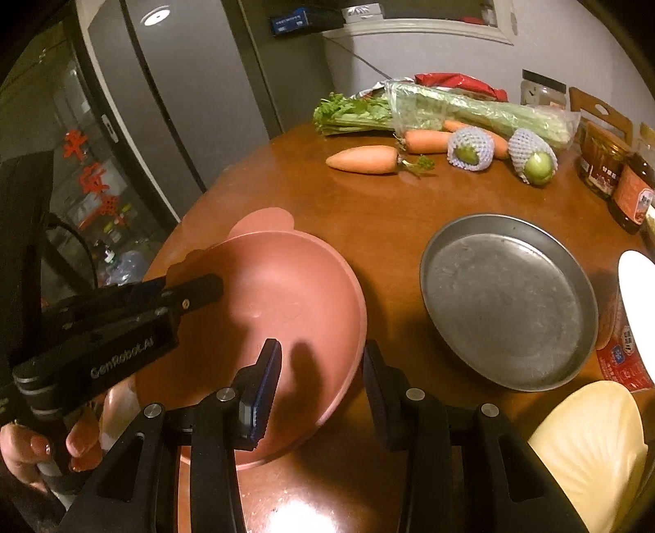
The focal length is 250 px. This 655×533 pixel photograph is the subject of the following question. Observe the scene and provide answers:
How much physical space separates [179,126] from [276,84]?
0.45 m

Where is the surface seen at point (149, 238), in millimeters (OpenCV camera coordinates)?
(-1165, -280, 1391)

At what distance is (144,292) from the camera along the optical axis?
0.473 ft

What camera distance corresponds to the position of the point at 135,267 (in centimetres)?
104.1

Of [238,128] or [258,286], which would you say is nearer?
[258,286]

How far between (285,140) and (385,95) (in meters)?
0.20

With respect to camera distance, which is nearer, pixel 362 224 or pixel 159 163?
pixel 362 224

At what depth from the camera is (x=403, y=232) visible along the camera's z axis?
7.79 inches

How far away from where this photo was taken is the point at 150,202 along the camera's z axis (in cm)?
128.9

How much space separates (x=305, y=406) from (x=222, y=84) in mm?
890

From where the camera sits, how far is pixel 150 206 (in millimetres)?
1314

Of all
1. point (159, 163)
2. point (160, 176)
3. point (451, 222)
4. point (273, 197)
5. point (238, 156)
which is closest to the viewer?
point (451, 222)

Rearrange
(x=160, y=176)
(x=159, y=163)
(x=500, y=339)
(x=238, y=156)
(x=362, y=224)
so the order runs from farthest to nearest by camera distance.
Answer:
(x=160, y=176)
(x=159, y=163)
(x=238, y=156)
(x=362, y=224)
(x=500, y=339)

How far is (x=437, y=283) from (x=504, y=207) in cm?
13.3

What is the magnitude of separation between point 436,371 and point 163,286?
18.6cm

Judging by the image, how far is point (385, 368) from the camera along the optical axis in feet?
0.30

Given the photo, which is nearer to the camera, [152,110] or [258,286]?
[258,286]

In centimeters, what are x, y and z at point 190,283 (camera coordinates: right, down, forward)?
(-8.0, 0.2, 13.7)

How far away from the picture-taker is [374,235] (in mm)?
202

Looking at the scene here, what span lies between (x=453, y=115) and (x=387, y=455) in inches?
14.12

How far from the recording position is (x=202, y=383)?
0.444 feet

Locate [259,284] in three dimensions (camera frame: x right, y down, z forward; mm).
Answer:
(-44, 3, 169)

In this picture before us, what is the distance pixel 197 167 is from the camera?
95.0 centimetres
